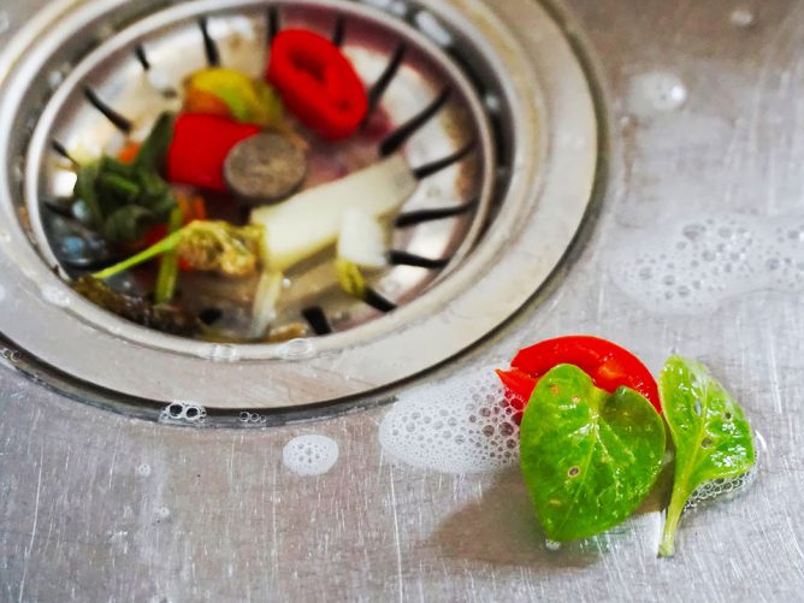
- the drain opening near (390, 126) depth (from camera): 26.9 cm.
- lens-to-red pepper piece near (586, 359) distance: 22.4 cm.
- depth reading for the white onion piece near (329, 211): 25.5 cm.
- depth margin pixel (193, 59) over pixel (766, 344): 3.8 cm.
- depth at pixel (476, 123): 26.1 cm.
